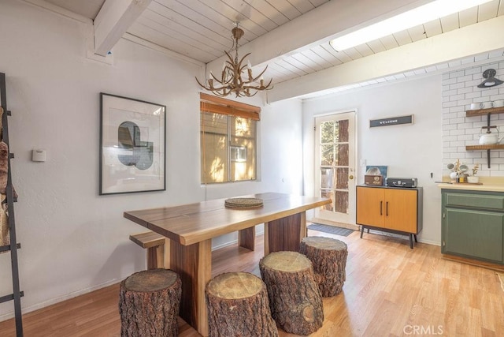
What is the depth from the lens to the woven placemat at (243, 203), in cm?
219.9
